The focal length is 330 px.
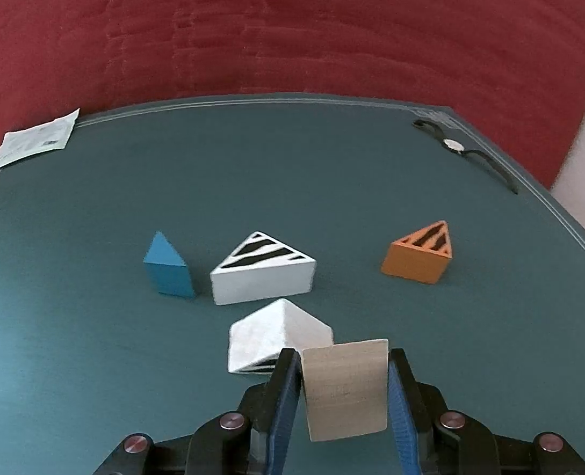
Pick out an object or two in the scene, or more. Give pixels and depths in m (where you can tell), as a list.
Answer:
- teal table (76,378): 0.145 m
- wristwatch (462,152): 0.388 m
- red quilted backdrop (290,2): 0.387 m
- paper slip (35,143)
- blue wedge (168,265): 0.175 m
- pale wooden block (345,389): 0.103 m

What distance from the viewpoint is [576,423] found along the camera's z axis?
13.1cm

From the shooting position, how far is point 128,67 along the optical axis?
385mm

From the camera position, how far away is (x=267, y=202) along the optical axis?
27.0 cm

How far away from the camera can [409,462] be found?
0.207ft

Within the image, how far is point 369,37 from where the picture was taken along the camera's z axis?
1.447ft

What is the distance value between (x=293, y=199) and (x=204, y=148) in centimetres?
12.4

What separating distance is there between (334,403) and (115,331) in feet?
0.449

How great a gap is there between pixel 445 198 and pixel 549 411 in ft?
0.732

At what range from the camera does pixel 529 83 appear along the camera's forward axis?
1.734 ft

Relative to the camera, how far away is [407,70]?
48.8 cm

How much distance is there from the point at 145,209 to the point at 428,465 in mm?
257

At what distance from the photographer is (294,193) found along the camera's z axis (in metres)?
0.282

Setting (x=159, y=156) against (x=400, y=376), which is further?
(x=159, y=156)

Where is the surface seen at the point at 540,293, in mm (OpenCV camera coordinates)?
(205, 43, 218)

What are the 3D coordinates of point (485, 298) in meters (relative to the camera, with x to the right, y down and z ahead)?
(0.140, 0.043, 0.210)

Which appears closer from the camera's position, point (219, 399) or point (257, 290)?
point (219, 399)

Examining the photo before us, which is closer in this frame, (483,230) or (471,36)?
(483,230)
